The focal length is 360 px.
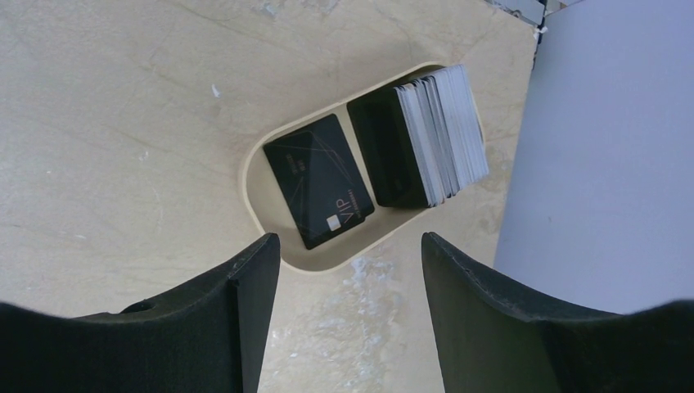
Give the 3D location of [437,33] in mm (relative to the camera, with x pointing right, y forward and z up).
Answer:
(73, 308, 147)

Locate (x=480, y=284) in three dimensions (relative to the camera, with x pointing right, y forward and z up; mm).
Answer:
(32, 89, -20)

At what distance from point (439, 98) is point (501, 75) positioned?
0.137 metres

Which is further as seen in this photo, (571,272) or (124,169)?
(571,272)

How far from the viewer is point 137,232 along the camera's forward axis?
0.230 meters

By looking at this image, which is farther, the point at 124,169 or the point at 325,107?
the point at 325,107

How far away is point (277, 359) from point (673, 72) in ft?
1.289

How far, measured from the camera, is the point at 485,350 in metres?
0.077

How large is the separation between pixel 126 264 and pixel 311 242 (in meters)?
0.124

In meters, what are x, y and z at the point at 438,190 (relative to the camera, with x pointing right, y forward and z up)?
(0.060, 0.254, 0.009)

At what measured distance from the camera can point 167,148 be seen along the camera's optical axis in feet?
0.759

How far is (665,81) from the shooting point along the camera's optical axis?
288 millimetres

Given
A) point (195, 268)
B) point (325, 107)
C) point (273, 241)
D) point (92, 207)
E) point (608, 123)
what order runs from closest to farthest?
point (273, 241) → point (92, 207) → point (195, 268) → point (325, 107) → point (608, 123)

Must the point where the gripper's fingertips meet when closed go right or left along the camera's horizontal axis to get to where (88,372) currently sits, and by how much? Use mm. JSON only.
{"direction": "left", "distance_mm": 34}

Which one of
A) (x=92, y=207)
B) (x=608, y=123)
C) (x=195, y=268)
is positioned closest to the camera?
(x=92, y=207)

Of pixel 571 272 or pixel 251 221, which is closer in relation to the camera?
pixel 251 221

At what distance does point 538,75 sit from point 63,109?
418mm

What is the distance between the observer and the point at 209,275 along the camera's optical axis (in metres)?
0.096

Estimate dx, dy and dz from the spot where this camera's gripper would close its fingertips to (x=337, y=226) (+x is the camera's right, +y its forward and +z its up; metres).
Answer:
(-0.011, 0.133, -0.004)

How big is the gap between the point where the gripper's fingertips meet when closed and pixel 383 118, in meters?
0.131

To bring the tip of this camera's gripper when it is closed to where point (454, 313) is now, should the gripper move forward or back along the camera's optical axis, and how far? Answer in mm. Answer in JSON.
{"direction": "back", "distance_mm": 49}

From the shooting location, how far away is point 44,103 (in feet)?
0.664

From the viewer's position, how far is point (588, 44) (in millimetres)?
355

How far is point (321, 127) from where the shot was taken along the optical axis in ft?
0.881

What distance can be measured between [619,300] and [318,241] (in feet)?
0.815

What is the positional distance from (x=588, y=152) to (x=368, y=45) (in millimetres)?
230

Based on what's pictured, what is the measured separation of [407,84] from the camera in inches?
9.47
